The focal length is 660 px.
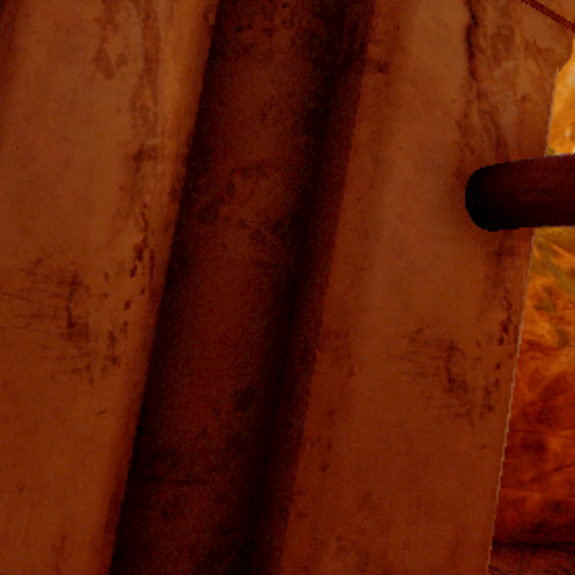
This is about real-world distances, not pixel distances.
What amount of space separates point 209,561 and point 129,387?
59.9 inches

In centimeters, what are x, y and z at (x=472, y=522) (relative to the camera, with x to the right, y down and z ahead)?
(149, 188, 506)

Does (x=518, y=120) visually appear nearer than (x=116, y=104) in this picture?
No

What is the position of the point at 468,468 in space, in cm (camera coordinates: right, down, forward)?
(145, 144, 505)

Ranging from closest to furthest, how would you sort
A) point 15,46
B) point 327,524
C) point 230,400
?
point 15,46
point 327,524
point 230,400

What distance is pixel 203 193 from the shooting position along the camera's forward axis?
4.90m

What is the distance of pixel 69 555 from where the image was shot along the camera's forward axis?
13.7 ft

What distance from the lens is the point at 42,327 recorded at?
4161 millimetres

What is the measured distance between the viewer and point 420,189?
16.0 ft

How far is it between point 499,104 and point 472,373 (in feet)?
7.20

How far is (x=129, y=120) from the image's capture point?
4343 mm

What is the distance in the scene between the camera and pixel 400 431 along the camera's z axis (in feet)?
15.7

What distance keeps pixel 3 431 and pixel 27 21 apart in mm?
2337

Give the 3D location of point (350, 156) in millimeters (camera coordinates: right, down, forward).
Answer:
(489, -942, 4794)

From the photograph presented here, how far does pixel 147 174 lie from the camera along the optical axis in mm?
4376

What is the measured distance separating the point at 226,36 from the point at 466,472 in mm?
3748

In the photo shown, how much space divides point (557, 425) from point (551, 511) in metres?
1.48

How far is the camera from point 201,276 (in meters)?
4.89

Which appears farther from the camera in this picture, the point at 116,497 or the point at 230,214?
the point at 230,214

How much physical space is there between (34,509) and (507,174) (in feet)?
12.3

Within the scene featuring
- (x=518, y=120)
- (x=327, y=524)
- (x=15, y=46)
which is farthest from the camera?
(x=518, y=120)

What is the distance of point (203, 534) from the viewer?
4868mm

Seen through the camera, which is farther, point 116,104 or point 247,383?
point 247,383
